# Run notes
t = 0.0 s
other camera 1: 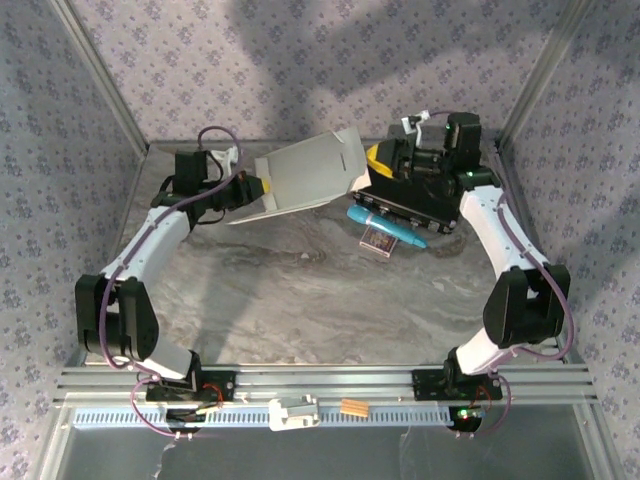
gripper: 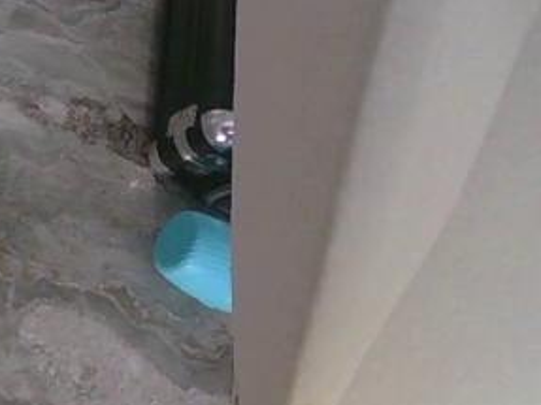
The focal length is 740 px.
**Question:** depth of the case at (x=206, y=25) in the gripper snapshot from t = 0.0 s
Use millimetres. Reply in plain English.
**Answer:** The depth at the case at (x=206, y=25) in the gripper snapshot from t = 0.0 s is 416 millimeters.

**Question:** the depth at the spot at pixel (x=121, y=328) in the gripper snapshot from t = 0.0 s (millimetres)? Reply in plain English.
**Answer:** In camera coordinates, the spot at pixel (x=121, y=328) in the gripper snapshot from t = 0.0 s has a depth of 365 millimeters.

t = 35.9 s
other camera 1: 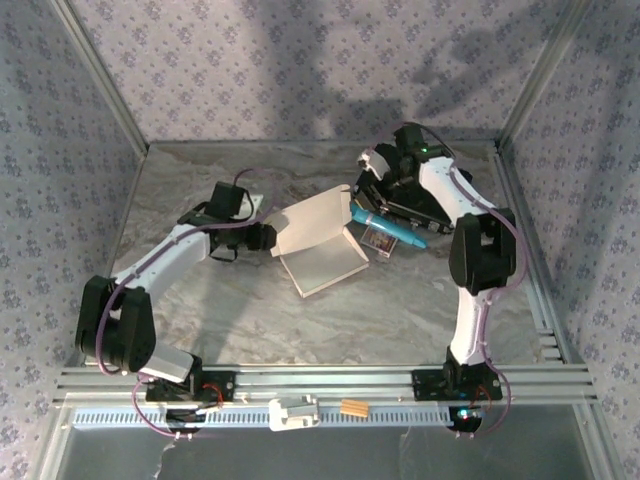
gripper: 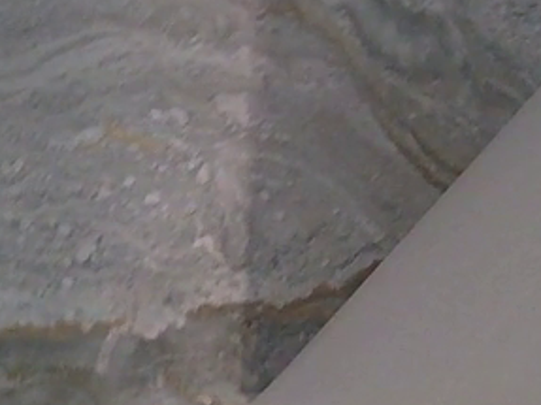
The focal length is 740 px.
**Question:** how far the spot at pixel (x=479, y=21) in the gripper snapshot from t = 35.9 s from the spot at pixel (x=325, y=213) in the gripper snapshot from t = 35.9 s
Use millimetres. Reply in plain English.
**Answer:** The spot at pixel (x=479, y=21) in the gripper snapshot from t = 35.9 s and the spot at pixel (x=325, y=213) in the gripper snapshot from t = 35.9 s sit about 83 millimeters from each other.

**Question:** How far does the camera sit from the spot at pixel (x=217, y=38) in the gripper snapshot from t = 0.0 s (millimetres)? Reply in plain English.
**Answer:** The depth at the spot at pixel (x=217, y=38) in the gripper snapshot from t = 0.0 s is 406 millimeters.

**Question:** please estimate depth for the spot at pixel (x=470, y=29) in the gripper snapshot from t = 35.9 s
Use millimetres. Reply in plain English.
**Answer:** From the lens, the spot at pixel (x=470, y=29) in the gripper snapshot from t = 35.9 s is about 240 millimeters away.

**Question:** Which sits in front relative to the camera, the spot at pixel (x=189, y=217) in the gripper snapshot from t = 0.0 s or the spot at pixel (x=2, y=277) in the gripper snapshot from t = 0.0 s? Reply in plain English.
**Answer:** Between the spot at pixel (x=189, y=217) in the gripper snapshot from t = 0.0 s and the spot at pixel (x=2, y=277) in the gripper snapshot from t = 0.0 s, the lens is nearest to the spot at pixel (x=2, y=277) in the gripper snapshot from t = 0.0 s.

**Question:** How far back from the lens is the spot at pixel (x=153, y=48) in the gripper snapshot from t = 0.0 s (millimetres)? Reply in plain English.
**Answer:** From where the picture was taken, the spot at pixel (x=153, y=48) in the gripper snapshot from t = 0.0 s is about 451 millimeters away.

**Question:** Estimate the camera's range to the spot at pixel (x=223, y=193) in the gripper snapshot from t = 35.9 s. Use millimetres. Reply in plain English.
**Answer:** The camera is separated from the spot at pixel (x=223, y=193) in the gripper snapshot from t = 35.9 s by 206 millimeters.

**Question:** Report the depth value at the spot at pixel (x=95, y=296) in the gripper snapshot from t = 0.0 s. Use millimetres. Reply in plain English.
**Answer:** The spot at pixel (x=95, y=296) in the gripper snapshot from t = 0.0 s lies at roughly 359 millimeters from the camera.

